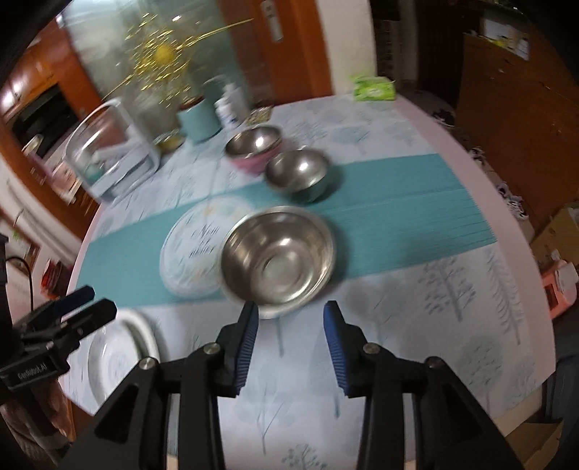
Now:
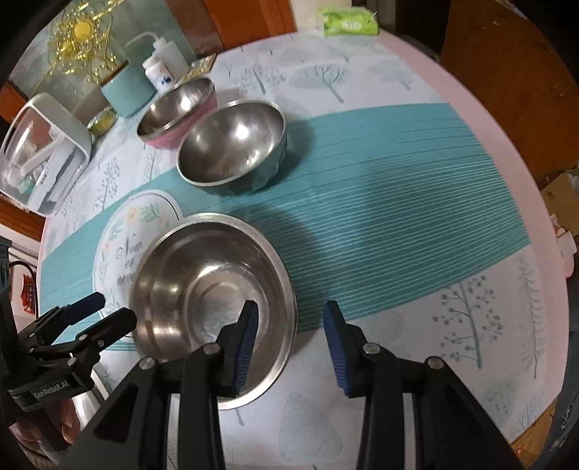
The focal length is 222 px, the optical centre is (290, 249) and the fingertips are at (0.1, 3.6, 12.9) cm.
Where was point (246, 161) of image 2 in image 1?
[305, 184]
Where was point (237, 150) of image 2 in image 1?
[300, 177]
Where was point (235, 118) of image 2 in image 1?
[300, 157]
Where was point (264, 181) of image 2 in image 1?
[315, 196]
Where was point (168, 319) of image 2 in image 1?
[242, 273]
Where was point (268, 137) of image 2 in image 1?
[318, 172]
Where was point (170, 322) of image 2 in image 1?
[243, 275]
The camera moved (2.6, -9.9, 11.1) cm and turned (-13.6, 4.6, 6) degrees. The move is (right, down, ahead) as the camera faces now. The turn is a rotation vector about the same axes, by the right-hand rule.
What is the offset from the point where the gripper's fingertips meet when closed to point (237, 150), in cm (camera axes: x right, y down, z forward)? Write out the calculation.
In image 1: (300, 177)
Lens distortion: too large to triangulate
Depth ≈ 20.9 cm
Right of the camera ≈ -5.4 cm
Down from the camera ≈ -10.2 cm
Offset = (right, down, depth) - fingertips = (-5.4, -10.2, 20.9) - (0.1, 3.6, 12.9) = (-5.5, -13.8, 8.0) cm
Would the fingertips close on that exact spot? no
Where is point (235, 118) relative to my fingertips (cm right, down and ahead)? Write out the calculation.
In image 1: (300, 157)
Lens distortion: too large to triangulate
Depth ≈ 19.7 cm
Right of the camera ≈ -5.7 cm
Down from the camera ≈ -13.7 cm
Offset = (right, down, depth) - fingertips = (-5.7, -13.7, 19.7) - (0.1, 3.6, 12.9) = (-5.8, -17.3, 6.8) cm
Would the fingertips close on that exact spot? no
